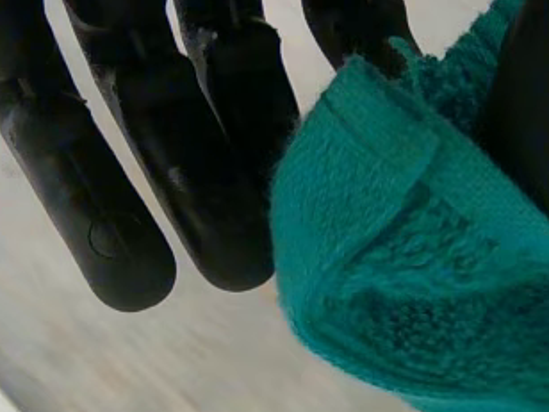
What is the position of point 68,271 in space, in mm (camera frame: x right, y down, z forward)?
(-175, 57, 607)

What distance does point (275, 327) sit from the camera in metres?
0.539

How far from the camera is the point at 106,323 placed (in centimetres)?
58.2

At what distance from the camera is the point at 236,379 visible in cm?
53.8

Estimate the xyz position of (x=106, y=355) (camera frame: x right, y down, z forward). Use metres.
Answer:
(-0.139, 0.124, 0.575)

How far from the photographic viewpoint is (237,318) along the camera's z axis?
0.550m

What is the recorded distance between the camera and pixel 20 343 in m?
0.601

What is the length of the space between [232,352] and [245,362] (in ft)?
0.044

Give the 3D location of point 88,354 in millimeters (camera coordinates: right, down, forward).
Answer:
(-154, 123, 580)

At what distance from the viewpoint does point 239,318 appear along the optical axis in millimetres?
549

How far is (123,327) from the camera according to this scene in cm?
57.7

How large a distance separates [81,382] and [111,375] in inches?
1.10

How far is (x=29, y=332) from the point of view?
1.974 ft

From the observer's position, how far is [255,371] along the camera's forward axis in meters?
0.535

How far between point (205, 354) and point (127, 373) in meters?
0.070
